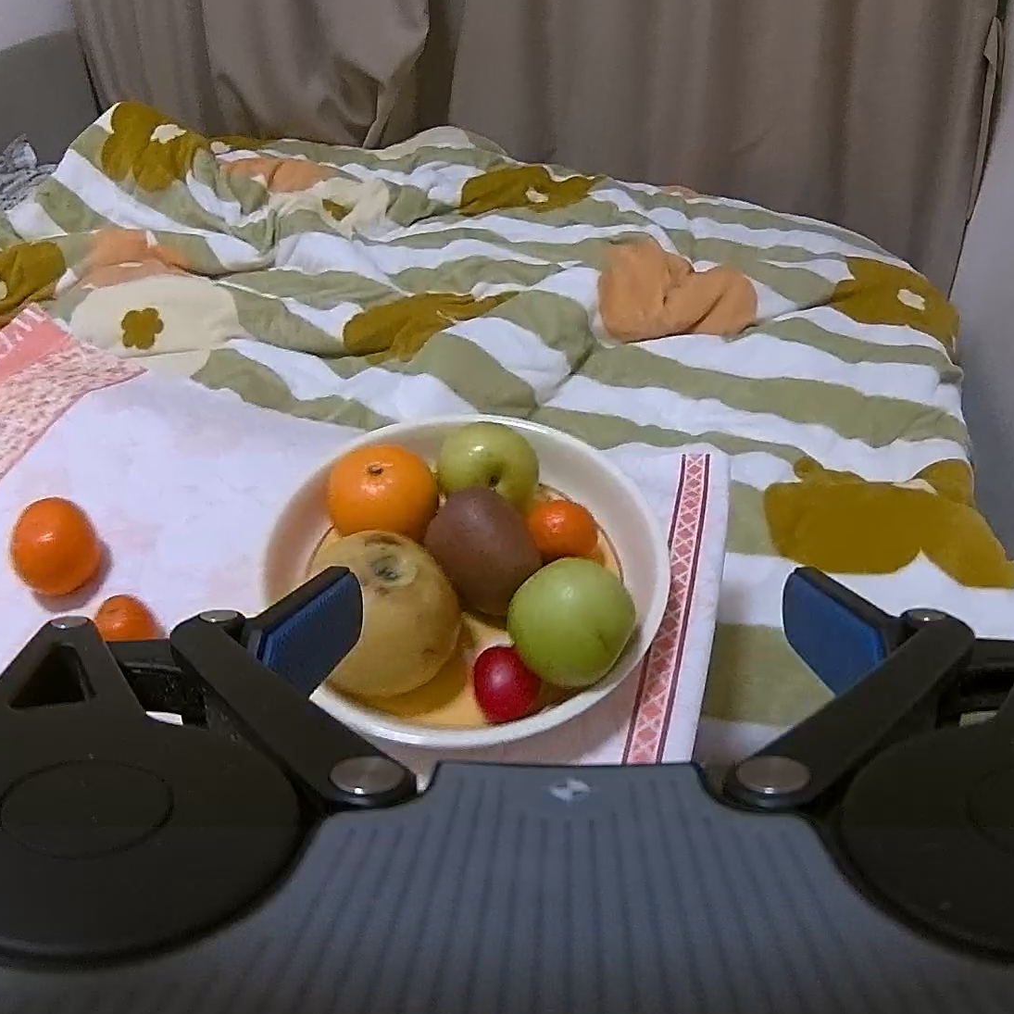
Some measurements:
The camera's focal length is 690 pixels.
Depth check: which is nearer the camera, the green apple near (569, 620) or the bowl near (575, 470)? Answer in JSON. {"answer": "green apple"}
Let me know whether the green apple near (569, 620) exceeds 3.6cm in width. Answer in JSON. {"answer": true}
